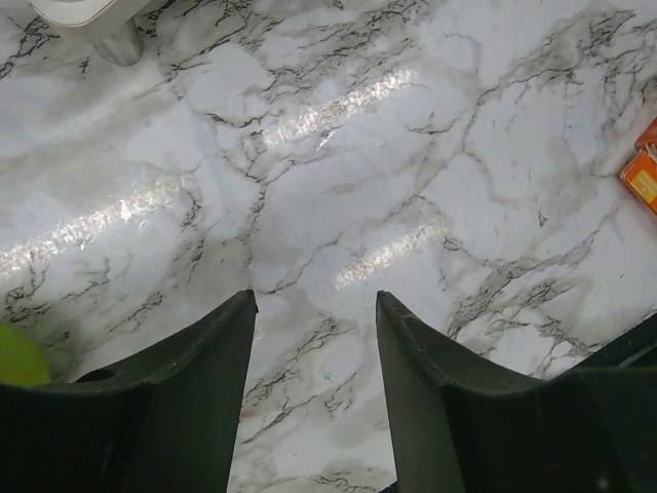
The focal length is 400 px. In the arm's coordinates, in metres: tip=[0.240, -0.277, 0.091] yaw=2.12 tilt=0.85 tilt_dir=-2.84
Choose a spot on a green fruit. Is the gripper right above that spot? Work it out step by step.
Green fruit: pixel (24, 364)
Spot straight below the gripper: (283, 278)
Gap right in the picture ≈ -0.113 m
Gap up in the picture ≈ -0.027 m
Picture right, in the arm's axes = (cos(yaw), sin(yaw)) = (cos(2.12), sin(2.12)) = (-0.522, 0.853)
Picture up, in the arm's axes = (-sin(yaw), cos(yaw)) = (-0.853, -0.522)
Move = gap right × picture right + gap up × picture up = -0.113 × (-0.522, 0.853) + (-0.027) × (-0.853, -0.522) = (0.082, -0.082) m
Goal = tip + move = (0.240, -0.277) + (0.082, -0.082) = (0.322, -0.359) m
Distance to move = √(0.082² + (-0.082)²) = 0.116 m
Lined up (within 0.02 m)? 0.116 ≥ 0.02, so no
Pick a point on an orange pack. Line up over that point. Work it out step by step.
Orange pack: pixel (640, 174)
Spot straight below the gripper: (283, 278)
Gap right in the picture ≈ 0.240 m
Gap up in the picture ≈ 0.063 m
Picture right, in the arm's axes = (cos(yaw), sin(yaw)) = (cos(2.12), sin(2.12)) = (-0.522, 0.853)
Picture up, in the arm's axes = (-sin(yaw), cos(yaw)) = (-0.853, -0.522)
Move = gap right × picture right + gap up × picture up = 0.240 × (-0.522, 0.853) + 0.063 × (-0.853, -0.522) = (-0.179, 0.172) m
Goal = tip + move = (0.240, -0.277) + (-0.179, 0.172) = (0.061, -0.105) m
Distance to move = √((-0.179)² + 0.172²) = 0.248 m
Lined up before the move (within 0.02 m)? 0.248 ≥ 0.02, so no
